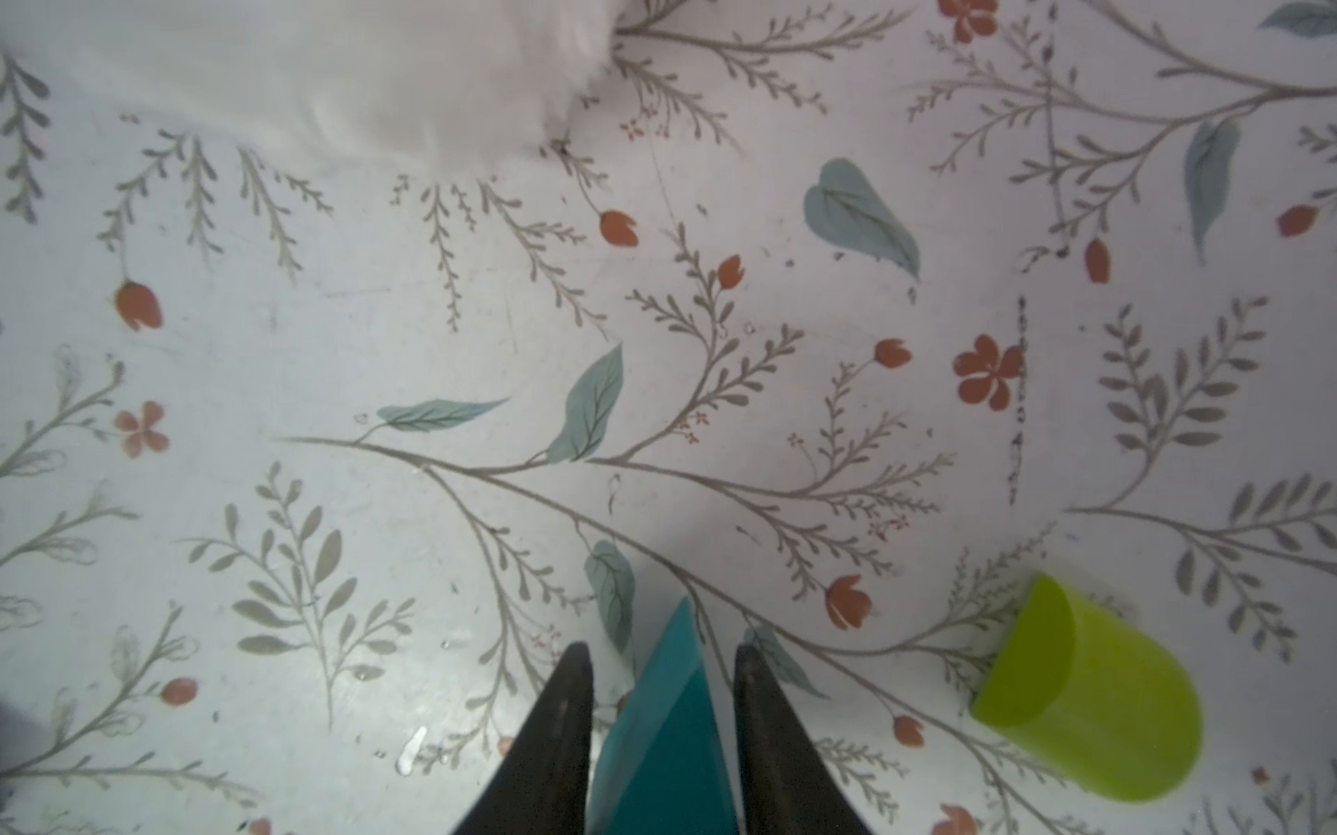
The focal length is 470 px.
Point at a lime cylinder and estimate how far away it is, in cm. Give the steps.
Pixel: (1088, 694)
Edges: (1055, 770), (1139, 633)
Apparent span = sqrt((1139 - 1055)^2 + (770 - 633)^2) = 161 px
Real span: about 3.3 cm
Distance from the camera = focal length * real span / apparent span = 470 * 3.3 / 161 = 9.6 cm
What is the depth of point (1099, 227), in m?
0.112
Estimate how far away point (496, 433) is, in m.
0.108
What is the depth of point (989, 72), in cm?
11.2
